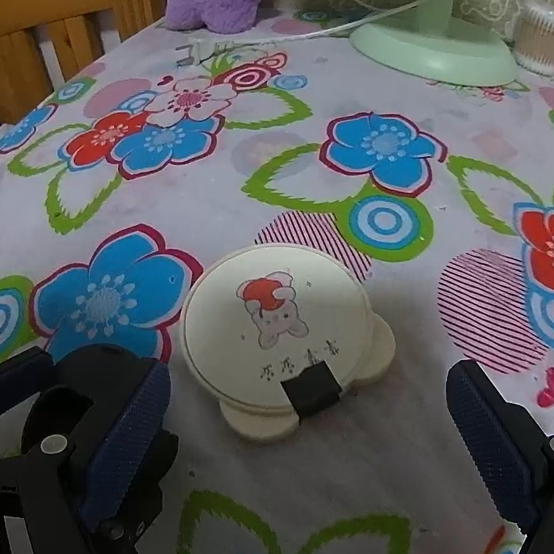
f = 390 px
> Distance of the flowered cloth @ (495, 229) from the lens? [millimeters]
That's 186 mm.
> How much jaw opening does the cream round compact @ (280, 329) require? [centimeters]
I'd estimate 7.1 cm.
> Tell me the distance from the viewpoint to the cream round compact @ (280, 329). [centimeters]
The camera is 14.2 cm from the cream round compact @ (280, 329).
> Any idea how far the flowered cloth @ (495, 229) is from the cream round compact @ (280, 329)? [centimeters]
roughly 12.3 cm
